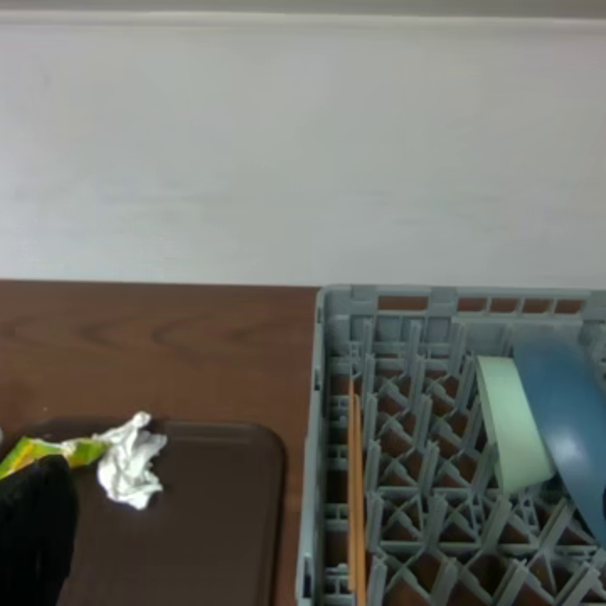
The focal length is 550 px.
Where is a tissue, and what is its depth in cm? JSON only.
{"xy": [130, 485], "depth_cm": 52.8}
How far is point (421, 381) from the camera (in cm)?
63.9
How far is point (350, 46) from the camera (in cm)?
58.9
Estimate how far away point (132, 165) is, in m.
0.681
